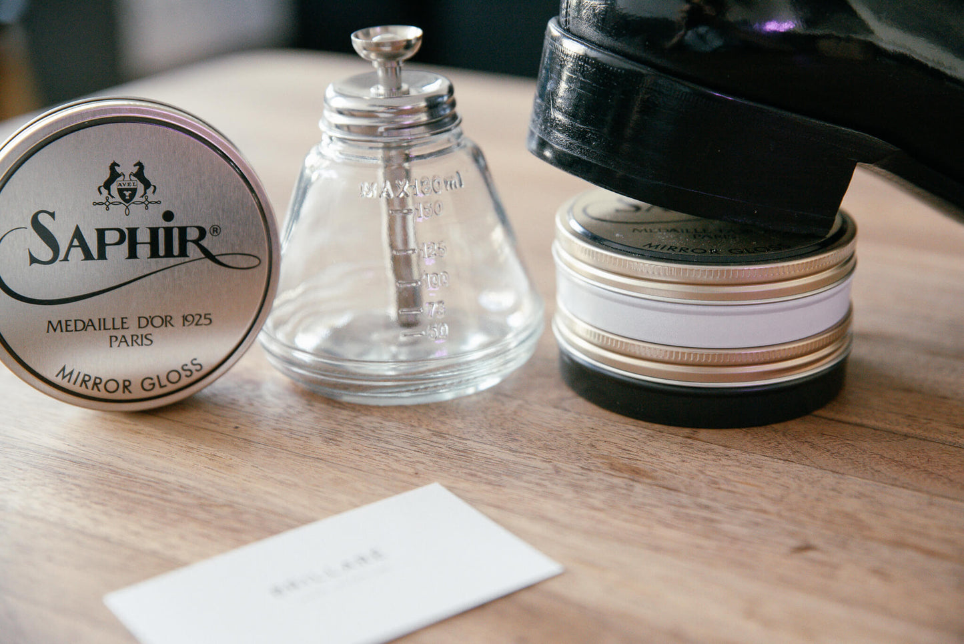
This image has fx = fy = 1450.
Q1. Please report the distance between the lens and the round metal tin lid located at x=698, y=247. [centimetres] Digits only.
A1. 41.2

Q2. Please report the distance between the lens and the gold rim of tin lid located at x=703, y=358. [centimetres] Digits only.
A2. 40.5

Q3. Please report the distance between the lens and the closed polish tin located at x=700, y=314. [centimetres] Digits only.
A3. 40.2

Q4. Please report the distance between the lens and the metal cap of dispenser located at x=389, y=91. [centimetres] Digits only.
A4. 42.3

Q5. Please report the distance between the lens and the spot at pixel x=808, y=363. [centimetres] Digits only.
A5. 41.5

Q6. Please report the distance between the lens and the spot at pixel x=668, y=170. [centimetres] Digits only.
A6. 40.3

